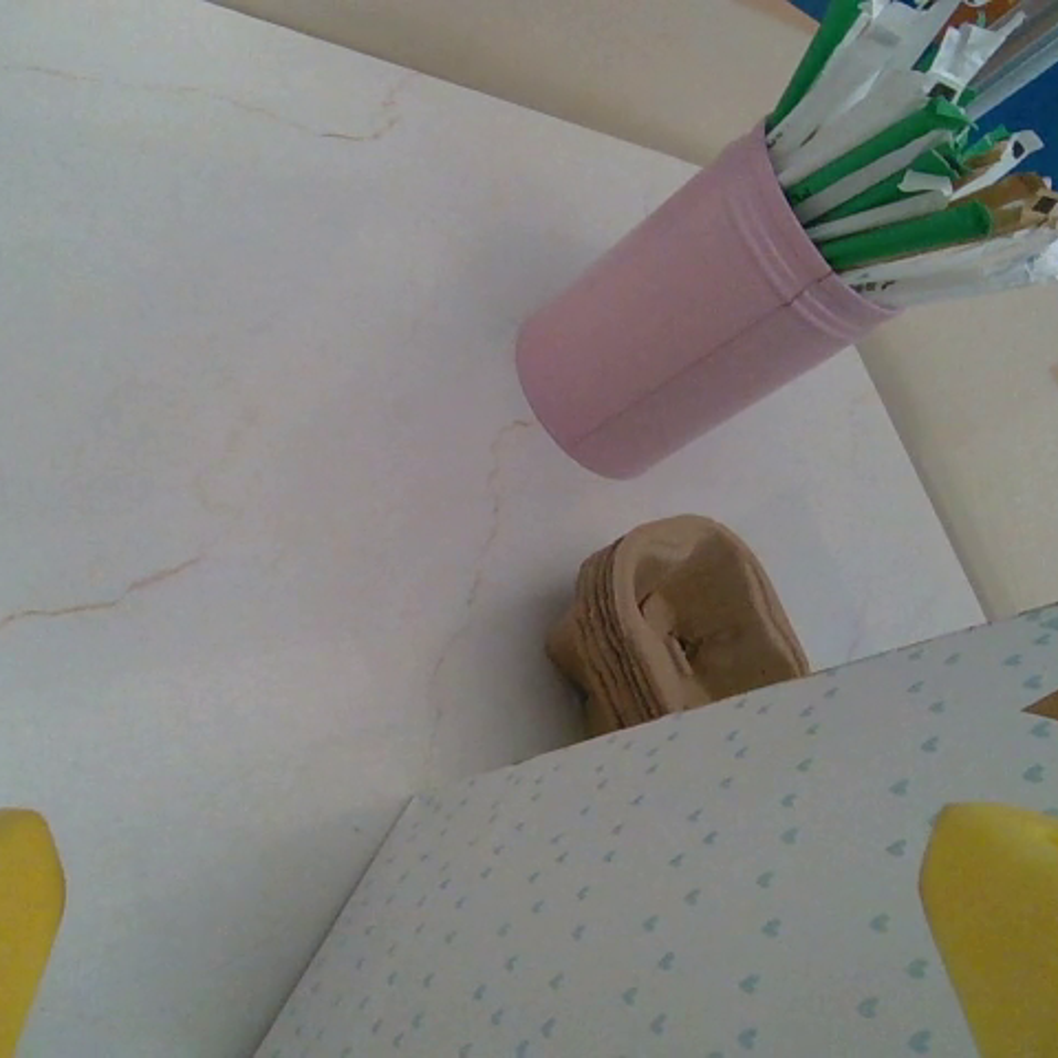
For the bag at (695,904) versus the tumbler in the camera frame, the vertical direction is down.
To be horizontally centred in the photo, the bag at (695,904) would need to move left.
toward the tumbler, the camera-relative depth direction for the bag at (695,904): farther
